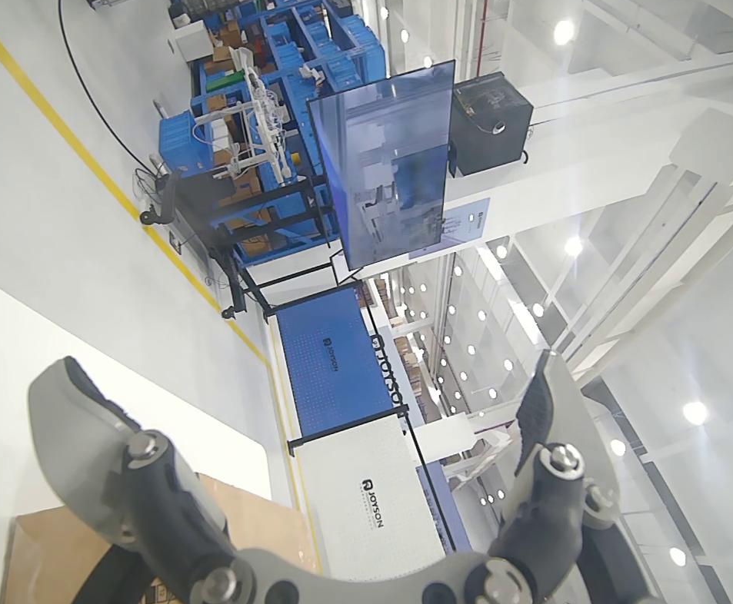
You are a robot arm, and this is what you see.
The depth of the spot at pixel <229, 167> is 7.9 ft.
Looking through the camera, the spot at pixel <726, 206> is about 12.5 ft away.
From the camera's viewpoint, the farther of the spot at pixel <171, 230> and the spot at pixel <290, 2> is the spot at pixel <290, 2>.
